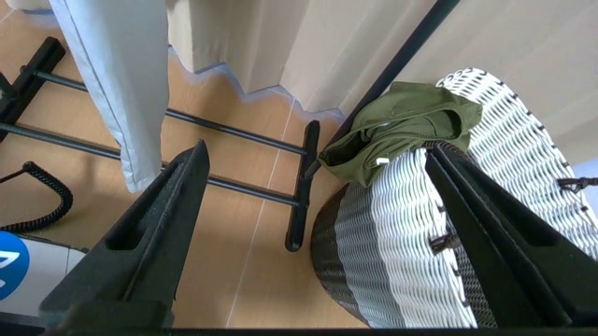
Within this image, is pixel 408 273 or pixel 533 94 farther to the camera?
pixel 533 94

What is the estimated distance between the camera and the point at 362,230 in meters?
0.564

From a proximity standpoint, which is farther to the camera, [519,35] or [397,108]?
[519,35]

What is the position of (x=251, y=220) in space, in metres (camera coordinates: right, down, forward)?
(-0.123, 0.133, 0.798)

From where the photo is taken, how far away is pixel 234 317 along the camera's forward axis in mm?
705

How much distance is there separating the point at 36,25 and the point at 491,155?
1173mm

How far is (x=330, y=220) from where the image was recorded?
71.1 centimetres

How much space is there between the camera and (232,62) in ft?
2.903

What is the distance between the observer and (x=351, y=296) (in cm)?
64.7

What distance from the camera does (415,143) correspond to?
0.427m

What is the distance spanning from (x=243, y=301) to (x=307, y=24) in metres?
0.693

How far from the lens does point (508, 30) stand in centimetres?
64.6

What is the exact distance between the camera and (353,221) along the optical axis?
0.597 meters

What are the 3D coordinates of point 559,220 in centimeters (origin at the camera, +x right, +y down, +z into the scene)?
(49.3, 9.5, 56.6)

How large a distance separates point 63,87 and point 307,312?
0.843 meters

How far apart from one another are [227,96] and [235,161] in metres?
0.207

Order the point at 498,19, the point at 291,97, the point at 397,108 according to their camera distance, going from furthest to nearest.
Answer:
1. the point at 291,97
2. the point at 498,19
3. the point at 397,108

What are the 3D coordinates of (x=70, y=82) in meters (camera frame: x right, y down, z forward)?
(-0.578, -0.223, 0.754)

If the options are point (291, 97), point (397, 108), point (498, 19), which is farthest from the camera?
point (291, 97)

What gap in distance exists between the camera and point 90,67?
22.5cm

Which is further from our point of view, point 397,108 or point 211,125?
point 211,125

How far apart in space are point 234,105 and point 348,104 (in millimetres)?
346

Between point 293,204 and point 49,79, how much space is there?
697mm
